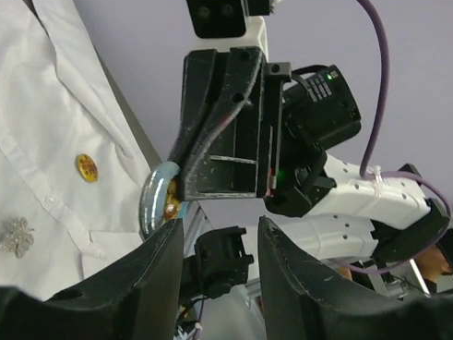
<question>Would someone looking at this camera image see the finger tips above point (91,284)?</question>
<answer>Yes.</answer>
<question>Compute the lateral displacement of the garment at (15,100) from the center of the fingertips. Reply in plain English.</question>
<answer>From here, 25.2 centimeters left.</answer>
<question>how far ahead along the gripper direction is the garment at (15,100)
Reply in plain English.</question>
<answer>Estimated 27.5 centimeters.</answer>
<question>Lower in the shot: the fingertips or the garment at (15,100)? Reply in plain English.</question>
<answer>In the shot, the fingertips appear lower than the garment at (15,100).</answer>
